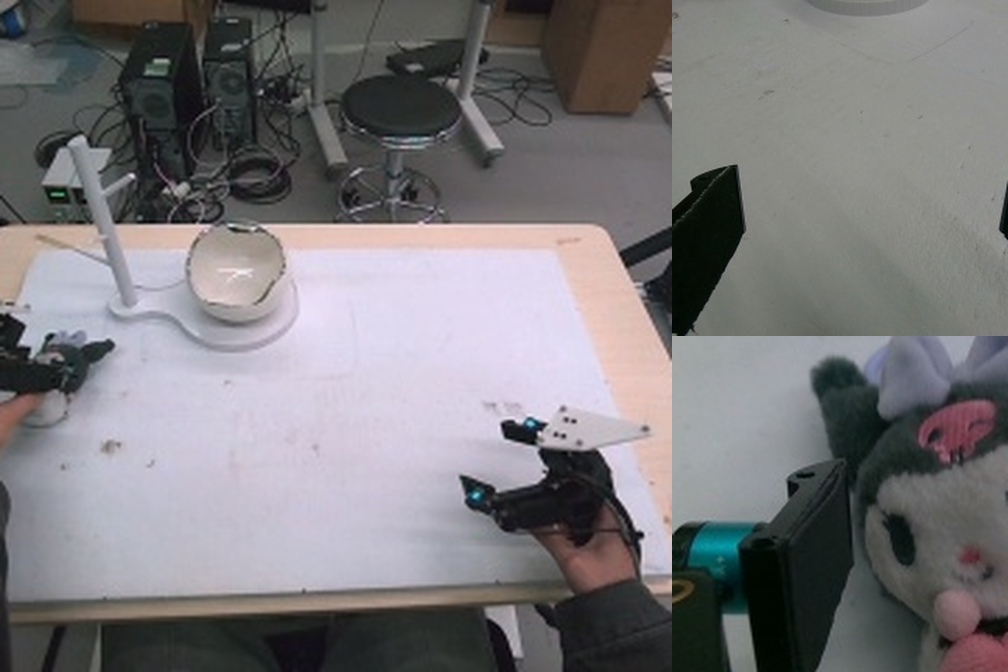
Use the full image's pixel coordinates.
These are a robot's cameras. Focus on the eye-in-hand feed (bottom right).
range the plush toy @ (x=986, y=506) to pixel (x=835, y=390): 7 centimeters
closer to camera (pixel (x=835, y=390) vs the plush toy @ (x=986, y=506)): The plush toy @ (x=986, y=506)
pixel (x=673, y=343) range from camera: 19 centimeters
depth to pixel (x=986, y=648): 9 centimeters
